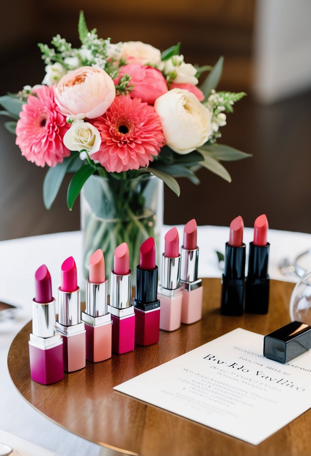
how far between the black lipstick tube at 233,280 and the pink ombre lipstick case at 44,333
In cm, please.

About 20.2 cm.

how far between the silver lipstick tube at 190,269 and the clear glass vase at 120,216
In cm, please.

About 10.8 cm.

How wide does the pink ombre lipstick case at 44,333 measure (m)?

About 0.021 m.

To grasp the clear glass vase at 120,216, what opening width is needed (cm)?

About 9.5 cm.

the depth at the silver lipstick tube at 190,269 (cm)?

About 71.9 cm.

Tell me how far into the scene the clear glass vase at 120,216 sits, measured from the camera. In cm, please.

About 79.1 cm.

